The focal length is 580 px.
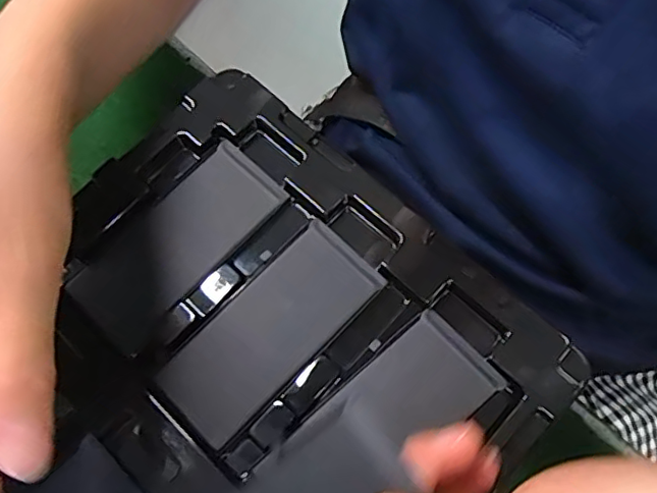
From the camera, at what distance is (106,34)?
0.816 feet

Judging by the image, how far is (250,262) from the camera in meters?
0.266

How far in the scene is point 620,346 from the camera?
0.346m

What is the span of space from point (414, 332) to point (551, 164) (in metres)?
0.096

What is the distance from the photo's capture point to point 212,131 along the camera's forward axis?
0.909 ft

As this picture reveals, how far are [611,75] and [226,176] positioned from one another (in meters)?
0.166

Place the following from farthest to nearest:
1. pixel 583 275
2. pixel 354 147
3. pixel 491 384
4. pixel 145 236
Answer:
1. pixel 354 147
2. pixel 583 275
3. pixel 145 236
4. pixel 491 384

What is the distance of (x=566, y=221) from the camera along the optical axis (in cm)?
28.4

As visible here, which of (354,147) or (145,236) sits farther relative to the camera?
(354,147)

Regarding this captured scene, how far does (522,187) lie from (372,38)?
0.117 metres

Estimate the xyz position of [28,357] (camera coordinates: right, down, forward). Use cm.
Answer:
(-8.7, 3.2, 17.0)

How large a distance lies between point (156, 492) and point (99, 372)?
2.11 inches

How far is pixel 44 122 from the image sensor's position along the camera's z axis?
0.192 m

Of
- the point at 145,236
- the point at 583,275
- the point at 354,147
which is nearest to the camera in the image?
the point at 145,236

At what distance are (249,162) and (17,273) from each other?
0.421 feet

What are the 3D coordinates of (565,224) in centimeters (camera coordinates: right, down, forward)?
(11.7, -1.1, 28.6)

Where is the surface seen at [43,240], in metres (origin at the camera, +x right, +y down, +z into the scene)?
(-0.088, -0.002, 0.180)

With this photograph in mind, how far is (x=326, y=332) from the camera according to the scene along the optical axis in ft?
0.813

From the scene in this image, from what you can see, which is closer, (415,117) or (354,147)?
(415,117)

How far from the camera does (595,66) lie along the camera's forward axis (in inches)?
8.11

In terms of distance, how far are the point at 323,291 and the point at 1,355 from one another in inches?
4.97

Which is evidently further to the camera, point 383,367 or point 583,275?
point 583,275

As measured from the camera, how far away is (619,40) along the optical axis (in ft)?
0.643
